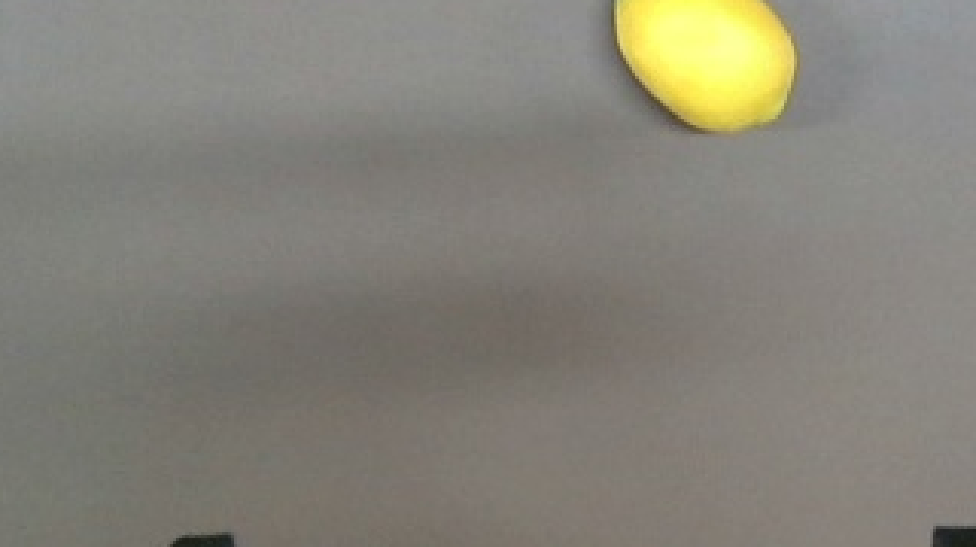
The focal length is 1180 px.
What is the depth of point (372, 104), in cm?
55.1
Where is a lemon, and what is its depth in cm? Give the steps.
Location: (703, 44)
Opposite edges: (621, 45), (795, 45)
Span in pixels = 795 − 621 = 174 px
True span ≈ 7.5 cm
Distance from the camera = focal length × true span ÷ span in pixels = 1180 × 7.5 ÷ 174 = 50.9 cm
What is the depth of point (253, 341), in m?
0.563
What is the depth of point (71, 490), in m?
0.573
